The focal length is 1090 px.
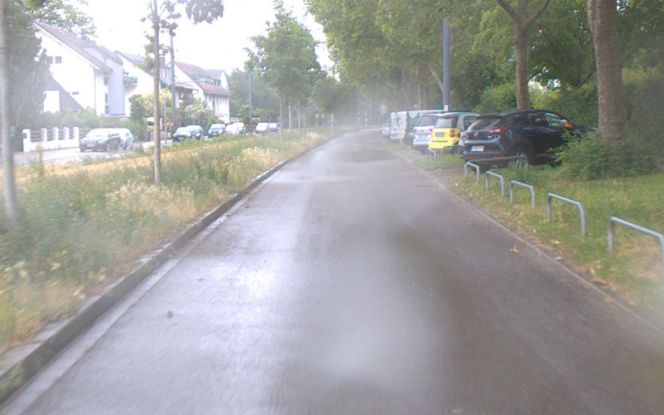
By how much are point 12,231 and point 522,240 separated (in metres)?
6.28

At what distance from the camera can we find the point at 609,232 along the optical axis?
11.9 meters

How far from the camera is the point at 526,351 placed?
7.02 metres

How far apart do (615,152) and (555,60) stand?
24.3 meters

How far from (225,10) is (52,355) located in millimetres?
12080

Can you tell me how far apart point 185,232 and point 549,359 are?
7.28 metres

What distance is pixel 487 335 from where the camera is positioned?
24.7ft

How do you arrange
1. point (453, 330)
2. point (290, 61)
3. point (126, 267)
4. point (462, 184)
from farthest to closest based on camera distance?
point (290, 61)
point (462, 184)
point (126, 267)
point (453, 330)

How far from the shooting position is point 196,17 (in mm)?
18358

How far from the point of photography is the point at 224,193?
19.1 m

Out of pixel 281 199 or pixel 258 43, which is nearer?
pixel 281 199

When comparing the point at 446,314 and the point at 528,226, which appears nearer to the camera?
the point at 446,314

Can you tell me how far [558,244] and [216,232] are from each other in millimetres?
4395

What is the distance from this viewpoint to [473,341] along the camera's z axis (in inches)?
288

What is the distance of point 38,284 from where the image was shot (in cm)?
817

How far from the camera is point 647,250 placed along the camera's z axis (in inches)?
421

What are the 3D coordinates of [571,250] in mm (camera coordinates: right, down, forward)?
(2608, 451, 11841)

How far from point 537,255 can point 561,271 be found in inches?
46.3

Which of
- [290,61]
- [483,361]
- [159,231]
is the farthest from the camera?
[290,61]

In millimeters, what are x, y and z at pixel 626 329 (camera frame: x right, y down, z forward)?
(2105, 827, 7792)

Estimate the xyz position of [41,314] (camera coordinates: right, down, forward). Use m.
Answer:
(-2.00, 0.70, 7.60)

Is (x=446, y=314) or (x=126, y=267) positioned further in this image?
(x=126, y=267)

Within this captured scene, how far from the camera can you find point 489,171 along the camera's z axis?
82.1ft
